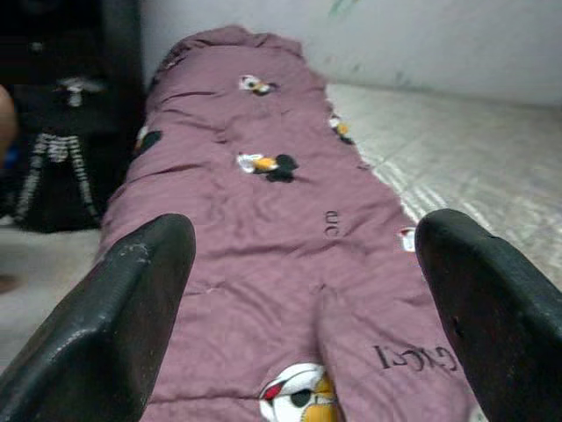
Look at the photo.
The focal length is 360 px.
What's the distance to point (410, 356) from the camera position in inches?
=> 13.9
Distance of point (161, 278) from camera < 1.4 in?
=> no
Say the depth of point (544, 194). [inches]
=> 33.3
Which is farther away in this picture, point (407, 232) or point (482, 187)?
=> point (482, 187)
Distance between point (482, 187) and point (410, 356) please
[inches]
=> 24.3
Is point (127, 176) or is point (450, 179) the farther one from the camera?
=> point (450, 179)
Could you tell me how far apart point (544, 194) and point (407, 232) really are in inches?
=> 19.3
